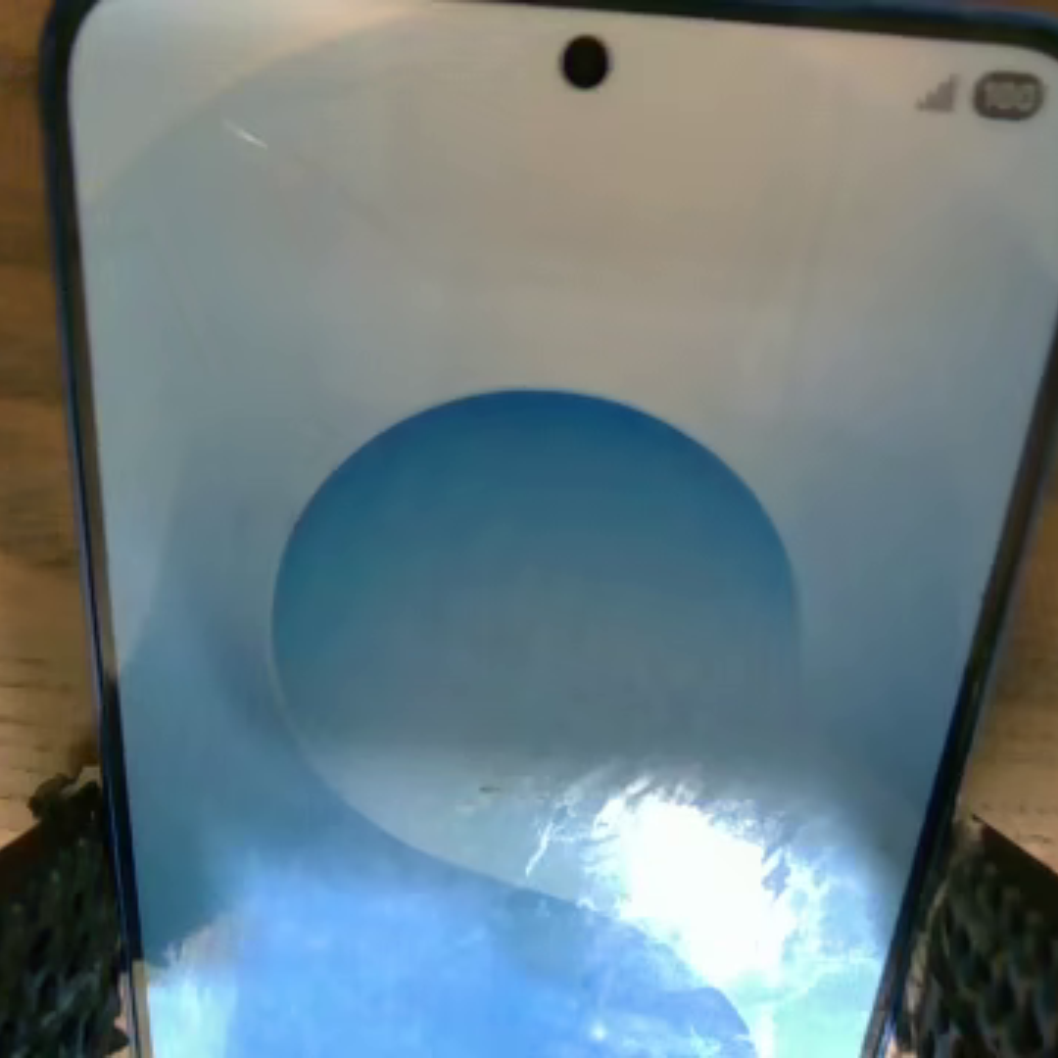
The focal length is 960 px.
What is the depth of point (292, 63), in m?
0.06
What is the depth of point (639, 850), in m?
0.08
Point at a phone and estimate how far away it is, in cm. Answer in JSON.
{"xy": [580, 292], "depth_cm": 6.8}
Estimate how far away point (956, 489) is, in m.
0.07
